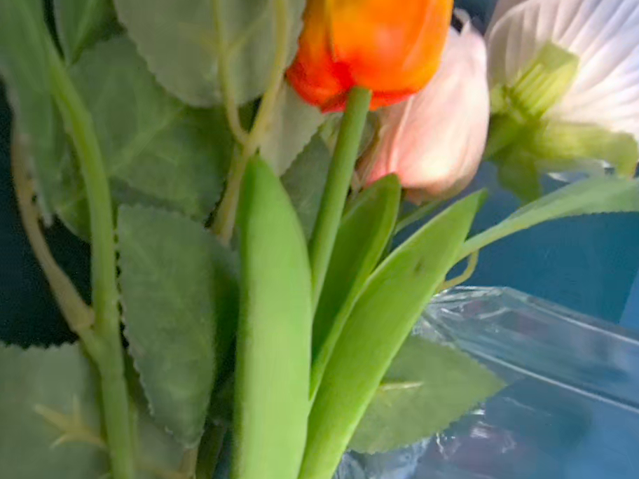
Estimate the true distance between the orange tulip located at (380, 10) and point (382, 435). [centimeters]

8.9 cm

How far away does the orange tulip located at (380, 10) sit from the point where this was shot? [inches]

3.7 in

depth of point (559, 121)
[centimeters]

16.6 cm

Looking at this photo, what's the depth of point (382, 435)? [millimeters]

123 mm

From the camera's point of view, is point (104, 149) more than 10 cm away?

no

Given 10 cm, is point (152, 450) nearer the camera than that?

yes

